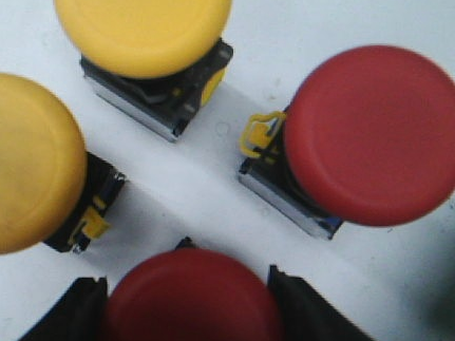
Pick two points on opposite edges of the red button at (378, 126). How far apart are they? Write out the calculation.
Physical size ≈ 3.8 cm
Opposite edges: (378, 45), (378, 225)
Size in the image = 225 − 45 = 180 px
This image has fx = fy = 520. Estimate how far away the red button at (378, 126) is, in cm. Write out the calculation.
Distance from the camera = focal length × physical size ÷ size in the image = 520 × 3.8 ÷ 180 = 11.0 cm
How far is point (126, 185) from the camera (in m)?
0.181
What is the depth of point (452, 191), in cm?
10.8
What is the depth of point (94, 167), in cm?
14.4
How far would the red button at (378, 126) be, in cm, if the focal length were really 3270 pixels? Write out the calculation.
Distance from the camera = focal length × physical size ÷ size in the image = 3270 × 3.8 ÷ 180 = 69.0 cm
